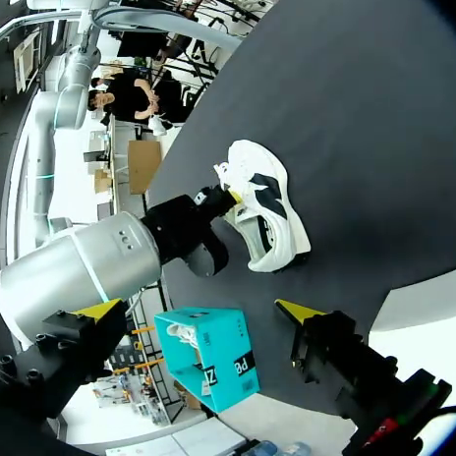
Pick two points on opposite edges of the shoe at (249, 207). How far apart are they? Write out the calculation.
Physical size ~ 12.8 cm
Opposite edges: (224, 216), (287, 195)
Size in pixels = sqrt((287 - 224)**2 + (216 - 195)**2) = 66 px
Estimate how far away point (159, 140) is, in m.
3.254
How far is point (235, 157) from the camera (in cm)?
42.7
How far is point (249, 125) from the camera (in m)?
0.453
